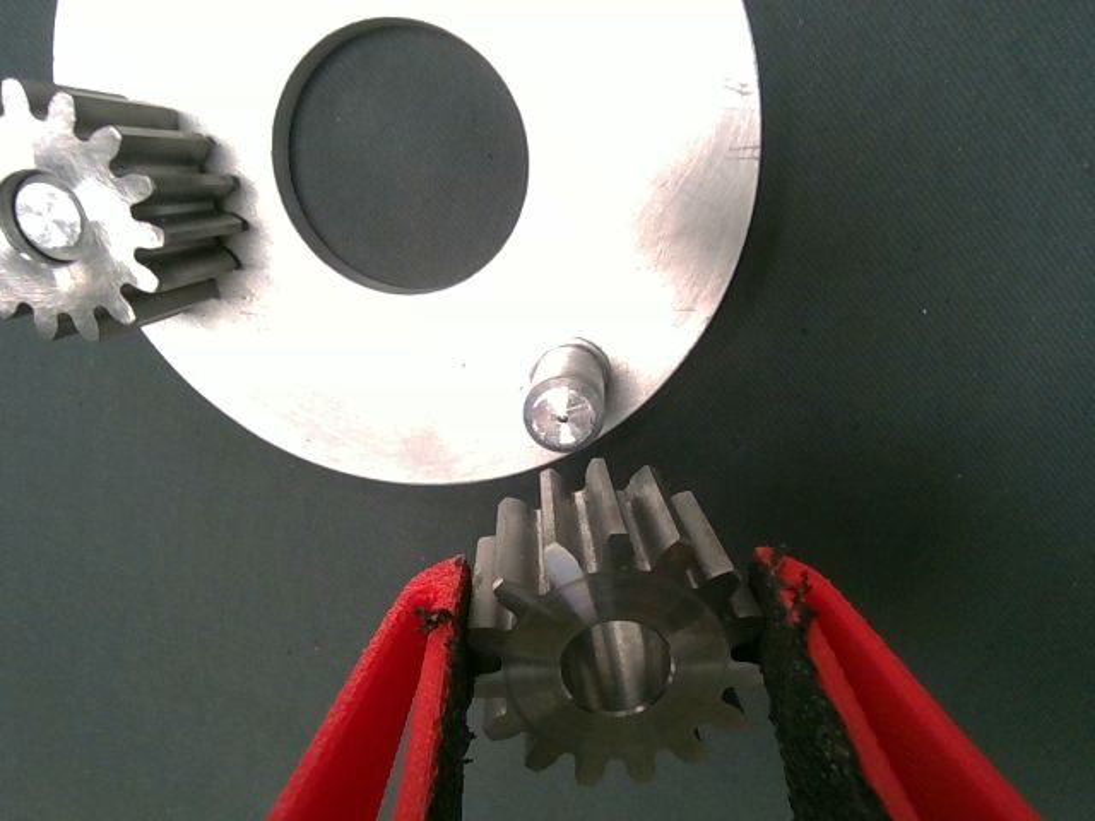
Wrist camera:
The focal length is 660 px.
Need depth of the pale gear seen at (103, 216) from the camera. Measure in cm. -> 10.6 cm
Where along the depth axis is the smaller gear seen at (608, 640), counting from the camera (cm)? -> 8.9 cm
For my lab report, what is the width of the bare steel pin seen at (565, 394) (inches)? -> 0.5 in
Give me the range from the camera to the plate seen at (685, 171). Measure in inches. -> 4.9 in
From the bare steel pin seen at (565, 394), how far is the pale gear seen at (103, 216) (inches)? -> 3.2 in
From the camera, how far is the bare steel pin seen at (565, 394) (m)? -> 0.114 m
